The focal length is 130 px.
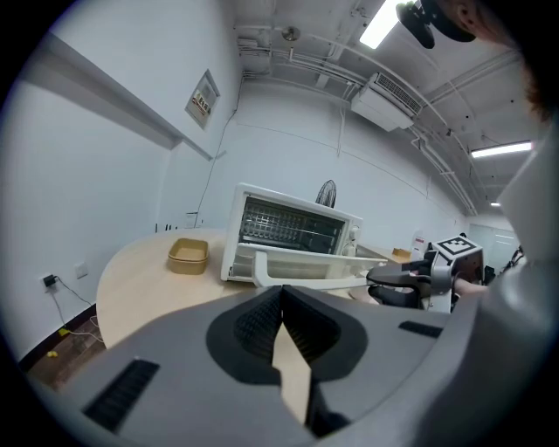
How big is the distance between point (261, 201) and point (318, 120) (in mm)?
2177

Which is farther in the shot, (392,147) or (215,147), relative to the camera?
(392,147)

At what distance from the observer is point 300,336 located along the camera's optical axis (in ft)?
0.266

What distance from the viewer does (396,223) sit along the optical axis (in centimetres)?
204.1

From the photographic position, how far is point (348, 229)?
1.300 feet

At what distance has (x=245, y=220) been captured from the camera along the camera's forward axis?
33.0 cm

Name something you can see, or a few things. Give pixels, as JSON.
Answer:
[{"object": "oven", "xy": [292, 229]}]

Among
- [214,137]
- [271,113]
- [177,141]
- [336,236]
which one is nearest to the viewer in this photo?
[336,236]

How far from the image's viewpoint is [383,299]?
0.594ft

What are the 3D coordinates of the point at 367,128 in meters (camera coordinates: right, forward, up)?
(1.544, 1.770, 1.665)

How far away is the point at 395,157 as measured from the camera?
1.883 meters

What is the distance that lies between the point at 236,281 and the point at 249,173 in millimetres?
1637

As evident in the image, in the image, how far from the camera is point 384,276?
16.6 cm

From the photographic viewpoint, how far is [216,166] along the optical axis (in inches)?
65.07

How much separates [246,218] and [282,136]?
184.6 centimetres

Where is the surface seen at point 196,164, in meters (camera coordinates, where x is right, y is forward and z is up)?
(-0.977, 1.337, 0.694)

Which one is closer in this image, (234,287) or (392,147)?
(234,287)

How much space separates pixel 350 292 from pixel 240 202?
455mm
